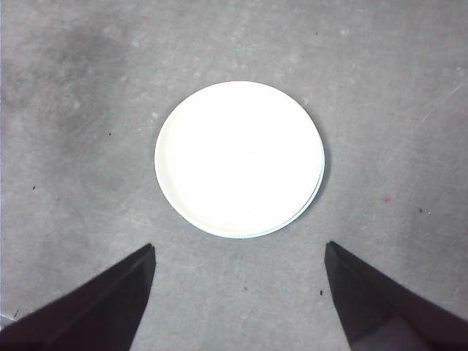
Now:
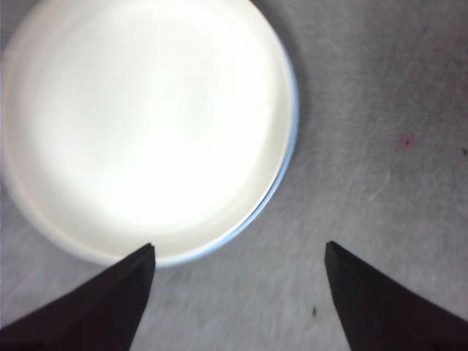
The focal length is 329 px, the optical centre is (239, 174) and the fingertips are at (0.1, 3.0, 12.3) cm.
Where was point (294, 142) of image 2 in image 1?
[320, 184]
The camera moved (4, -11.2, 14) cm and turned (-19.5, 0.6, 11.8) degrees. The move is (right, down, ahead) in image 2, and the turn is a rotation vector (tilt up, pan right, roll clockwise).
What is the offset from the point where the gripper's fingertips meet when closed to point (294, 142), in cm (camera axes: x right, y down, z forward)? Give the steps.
Match in image 1: (320, 184)
Lens distortion: small
Corrected for the turn = (320, 184) rotated by (19.5, -0.6, -11.8) degrees = (309, 52)
Shift in y = 52 - 142 = -90 px
Pixels from centre = 52 - 174 = -122 px
Depth = (focal length * move down - pixels from centre * move ahead) / shift = (329 * (-11.2) - (-122) * 14) / (-90) = (-3684.8 - (-1708)) / (-90) = -1976.8 / (-90) = 22.0 cm
Right of the camera = (x - centre x) * depth / focal length = (294 - 239) * 22.0 / 329 = 3.7 cm
Down from the camera = (y - centre y) * depth / focal length = (142 - 174) * 22.0 / 329 = -2.1 cm
Offset = (right, down, depth) - fingertips = (3.7, -2.1, 22.0) - (0.1, 3.0, 12.3) = (3.6, -5.1, 9.7) cm
Between the fingers? no
